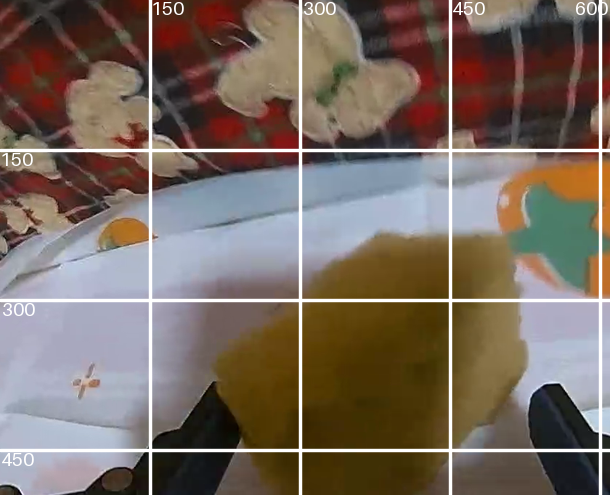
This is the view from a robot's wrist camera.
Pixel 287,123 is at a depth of 18.7 cm.
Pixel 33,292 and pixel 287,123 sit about 22.2 cm from each other.
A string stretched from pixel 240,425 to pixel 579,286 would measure 13.1 cm.
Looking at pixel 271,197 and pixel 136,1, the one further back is pixel 271,197.
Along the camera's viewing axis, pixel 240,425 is 10.5 cm out.
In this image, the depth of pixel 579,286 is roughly 14.6 cm.
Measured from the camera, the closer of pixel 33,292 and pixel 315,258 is pixel 315,258.
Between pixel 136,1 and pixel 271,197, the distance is 11.5 cm.
